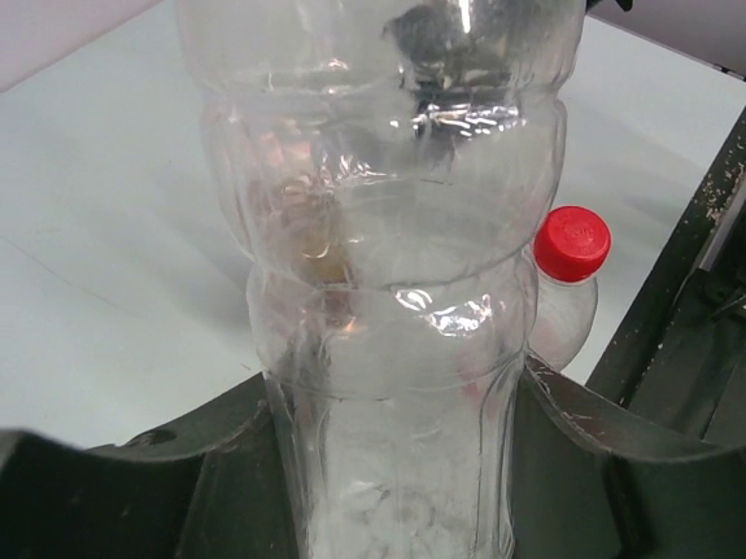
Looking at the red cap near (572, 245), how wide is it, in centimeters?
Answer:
Roughly 3.0 centimeters.
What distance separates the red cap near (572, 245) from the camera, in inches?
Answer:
Approximately 8.6 inches.
